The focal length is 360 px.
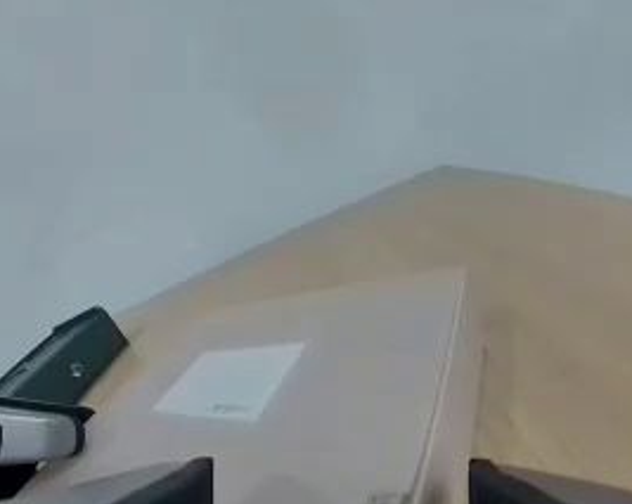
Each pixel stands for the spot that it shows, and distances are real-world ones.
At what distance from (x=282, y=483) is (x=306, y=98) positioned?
751mm

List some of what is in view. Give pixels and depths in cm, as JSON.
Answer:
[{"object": "box", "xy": [313, 386], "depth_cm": 13.4}]

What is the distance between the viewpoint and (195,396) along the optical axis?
18.2 cm

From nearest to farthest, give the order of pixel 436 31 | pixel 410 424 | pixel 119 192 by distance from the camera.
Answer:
pixel 410 424 < pixel 436 31 < pixel 119 192

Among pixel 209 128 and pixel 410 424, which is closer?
pixel 410 424

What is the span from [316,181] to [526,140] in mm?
517

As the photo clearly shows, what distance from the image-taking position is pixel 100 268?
2.682ft

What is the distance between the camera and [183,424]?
152 mm

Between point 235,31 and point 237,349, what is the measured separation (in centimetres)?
71.7

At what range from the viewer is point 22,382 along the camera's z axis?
0.344 metres

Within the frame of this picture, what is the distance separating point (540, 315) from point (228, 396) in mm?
201

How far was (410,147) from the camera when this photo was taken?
0.768 meters

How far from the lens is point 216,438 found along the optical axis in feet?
0.432

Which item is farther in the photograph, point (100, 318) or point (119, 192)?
point (119, 192)

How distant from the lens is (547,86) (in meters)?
0.730

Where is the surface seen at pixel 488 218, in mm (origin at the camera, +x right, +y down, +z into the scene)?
(204, -42, 397)

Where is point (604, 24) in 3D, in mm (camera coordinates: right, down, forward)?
(725, -606, 680)

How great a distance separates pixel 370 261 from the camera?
42.7 centimetres
